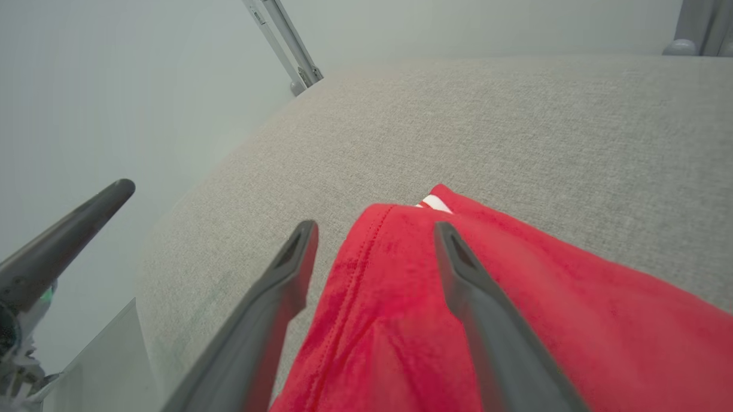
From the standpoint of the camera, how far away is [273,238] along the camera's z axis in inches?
10.92

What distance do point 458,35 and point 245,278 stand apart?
2.164ft

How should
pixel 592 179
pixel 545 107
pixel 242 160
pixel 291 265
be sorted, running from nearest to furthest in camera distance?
pixel 291 265, pixel 592 179, pixel 545 107, pixel 242 160

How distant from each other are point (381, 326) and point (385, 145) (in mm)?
190

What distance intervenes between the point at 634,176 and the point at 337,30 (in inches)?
35.34

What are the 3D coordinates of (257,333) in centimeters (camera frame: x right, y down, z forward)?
(-2.4, 2.8, 6.5)

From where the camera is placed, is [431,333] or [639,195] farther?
[639,195]

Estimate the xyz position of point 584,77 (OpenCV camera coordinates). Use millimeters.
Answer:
(187, -111, 248)

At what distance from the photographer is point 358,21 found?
79.3cm

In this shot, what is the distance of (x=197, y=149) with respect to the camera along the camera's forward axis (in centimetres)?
79.4

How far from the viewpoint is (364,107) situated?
36.6 centimetres

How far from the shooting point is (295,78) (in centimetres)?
97.7

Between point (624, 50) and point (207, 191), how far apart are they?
27.29 inches

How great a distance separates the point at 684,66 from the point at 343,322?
0.317 m

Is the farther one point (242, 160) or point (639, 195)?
point (242, 160)

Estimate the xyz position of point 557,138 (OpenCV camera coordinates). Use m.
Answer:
(0.138, -0.049, 0.212)

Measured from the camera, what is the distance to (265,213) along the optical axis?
30.7 cm

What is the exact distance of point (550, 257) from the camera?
0.487ft

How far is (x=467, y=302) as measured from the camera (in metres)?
0.076

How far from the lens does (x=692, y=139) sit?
17.0 centimetres

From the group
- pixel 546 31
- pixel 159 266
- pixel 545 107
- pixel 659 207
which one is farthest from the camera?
pixel 546 31

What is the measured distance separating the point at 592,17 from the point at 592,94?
0.375m

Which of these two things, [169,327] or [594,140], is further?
[169,327]
